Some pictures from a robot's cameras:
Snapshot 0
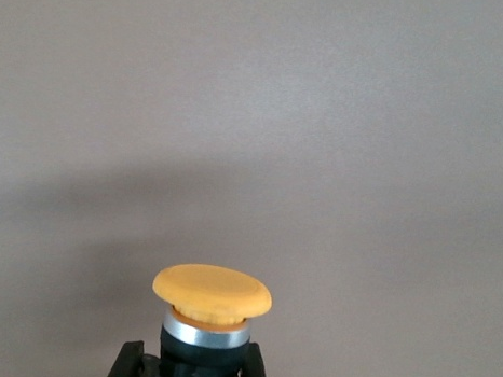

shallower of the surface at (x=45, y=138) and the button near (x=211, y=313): button near (x=211, y=313)
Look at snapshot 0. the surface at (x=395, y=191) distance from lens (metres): 0.33
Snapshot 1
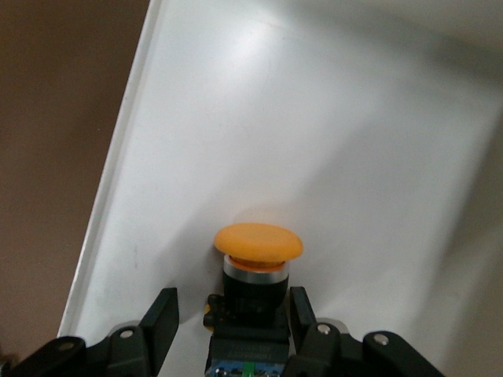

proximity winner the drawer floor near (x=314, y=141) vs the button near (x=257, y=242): button
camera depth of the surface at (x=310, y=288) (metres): 0.16
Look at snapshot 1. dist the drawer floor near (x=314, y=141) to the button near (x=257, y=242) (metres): 0.06
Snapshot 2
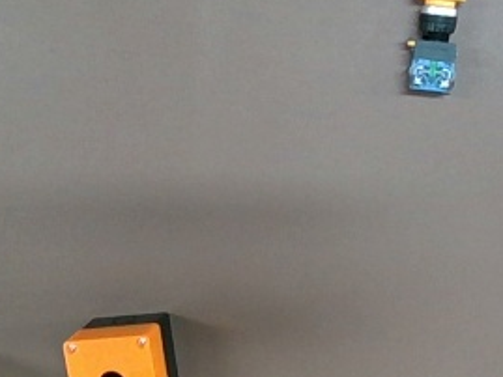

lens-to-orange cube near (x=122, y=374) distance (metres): 0.59
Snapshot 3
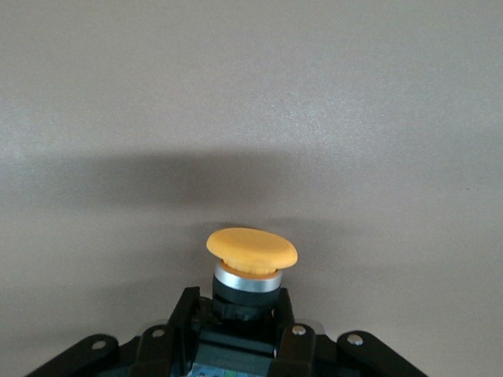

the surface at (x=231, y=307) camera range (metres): 0.13
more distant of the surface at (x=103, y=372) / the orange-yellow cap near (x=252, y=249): orange-yellow cap near (x=252, y=249)
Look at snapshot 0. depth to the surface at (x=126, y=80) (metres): 0.30
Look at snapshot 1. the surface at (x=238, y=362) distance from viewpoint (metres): 0.12
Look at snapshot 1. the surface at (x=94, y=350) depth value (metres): 0.11
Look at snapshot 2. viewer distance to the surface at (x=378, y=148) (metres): 0.60
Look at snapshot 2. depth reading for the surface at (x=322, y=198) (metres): 0.61
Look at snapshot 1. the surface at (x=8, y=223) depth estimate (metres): 0.36
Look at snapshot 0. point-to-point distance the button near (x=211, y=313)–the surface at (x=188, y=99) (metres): 0.22
